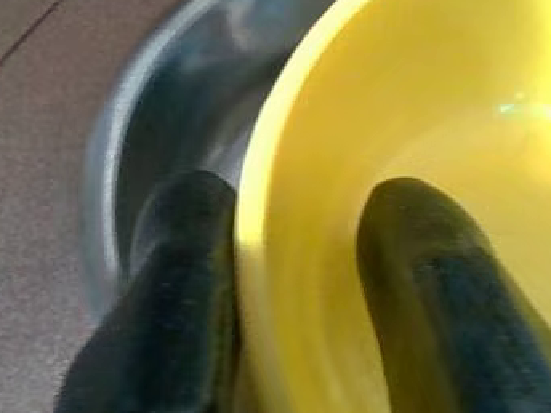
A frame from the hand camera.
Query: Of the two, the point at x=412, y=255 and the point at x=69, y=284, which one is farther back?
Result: The point at x=69, y=284.
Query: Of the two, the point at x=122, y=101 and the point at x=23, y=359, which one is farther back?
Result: The point at x=122, y=101.
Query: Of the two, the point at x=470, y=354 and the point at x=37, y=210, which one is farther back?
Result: The point at x=37, y=210.
